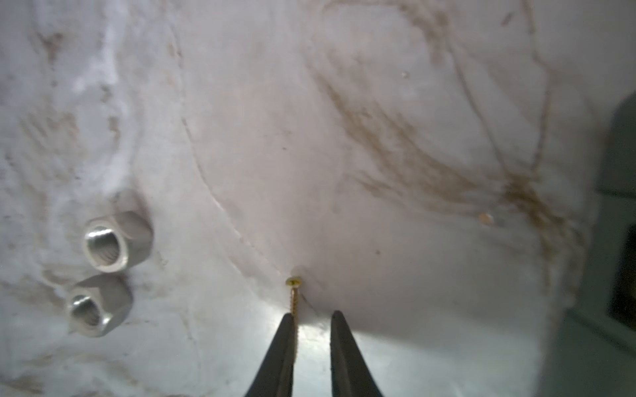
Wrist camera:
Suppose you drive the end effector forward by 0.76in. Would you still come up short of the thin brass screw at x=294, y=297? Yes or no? No
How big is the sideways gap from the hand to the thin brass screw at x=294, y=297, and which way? Left: 0.3in
